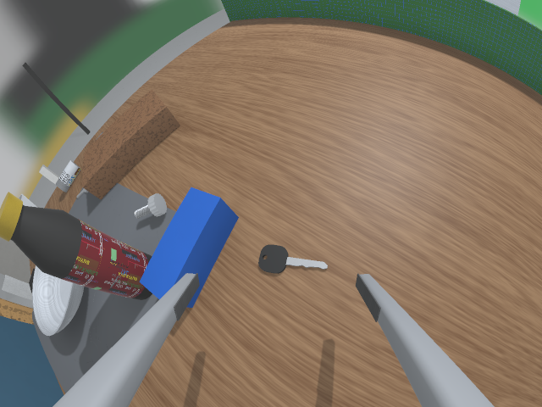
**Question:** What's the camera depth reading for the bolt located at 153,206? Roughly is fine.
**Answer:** Relative to the camera, the bolt located at 153,206 sits at a depth of 213 mm.

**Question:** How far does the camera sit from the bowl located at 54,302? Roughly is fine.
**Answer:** From the viewpoint of this photo, the bowl located at 54,302 is 209 mm away.

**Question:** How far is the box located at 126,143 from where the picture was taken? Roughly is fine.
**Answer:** The estimated depth of the box located at 126,143 from the camera is 263 mm.

